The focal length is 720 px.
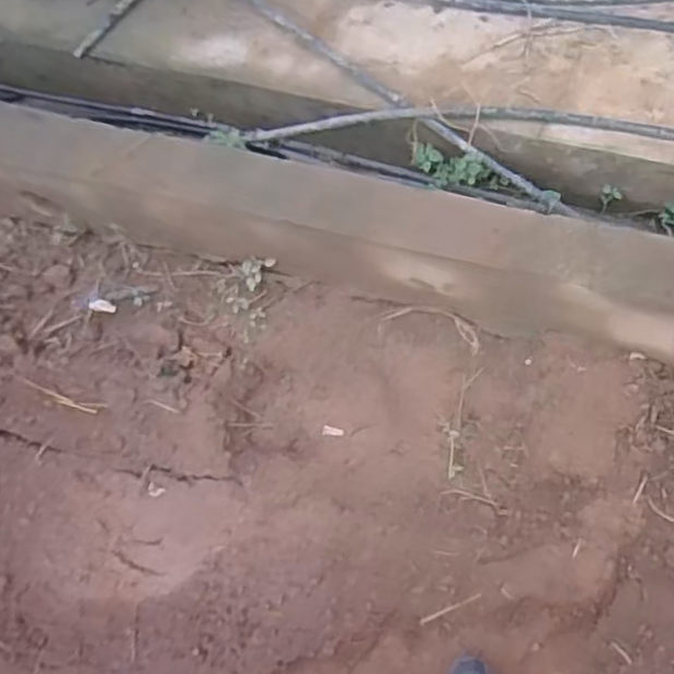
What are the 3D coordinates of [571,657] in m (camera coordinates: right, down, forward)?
(0.406, 0.553, 1.173)

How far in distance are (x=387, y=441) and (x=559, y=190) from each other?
582 mm

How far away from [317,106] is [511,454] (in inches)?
30.00

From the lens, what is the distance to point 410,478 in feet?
4.405

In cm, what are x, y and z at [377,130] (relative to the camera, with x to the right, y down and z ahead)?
(9.4, -41.4, 146.9)

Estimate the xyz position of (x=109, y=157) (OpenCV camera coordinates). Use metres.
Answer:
(-0.402, -0.330, 1.443)

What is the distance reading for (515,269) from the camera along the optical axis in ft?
3.950

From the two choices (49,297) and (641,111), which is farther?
(49,297)

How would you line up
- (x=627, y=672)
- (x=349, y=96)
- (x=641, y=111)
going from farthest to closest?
(x=349, y=96)
(x=641, y=111)
(x=627, y=672)

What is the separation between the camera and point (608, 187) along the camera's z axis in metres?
1.281

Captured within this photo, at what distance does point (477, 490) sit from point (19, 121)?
1115 millimetres

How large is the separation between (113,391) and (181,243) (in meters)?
0.335

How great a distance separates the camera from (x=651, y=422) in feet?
3.954

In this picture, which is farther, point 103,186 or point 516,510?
point 103,186

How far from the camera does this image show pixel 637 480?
3.888ft

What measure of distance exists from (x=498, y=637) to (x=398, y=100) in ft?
3.239

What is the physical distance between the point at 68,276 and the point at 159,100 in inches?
16.60

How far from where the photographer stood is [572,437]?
125.8 centimetres

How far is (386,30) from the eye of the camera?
1.423 meters

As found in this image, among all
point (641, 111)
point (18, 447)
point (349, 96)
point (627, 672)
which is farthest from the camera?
point (18, 447)

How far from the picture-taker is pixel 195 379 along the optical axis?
1.452m

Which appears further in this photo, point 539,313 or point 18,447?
point 18,447

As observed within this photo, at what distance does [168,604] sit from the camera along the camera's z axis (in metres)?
1.361
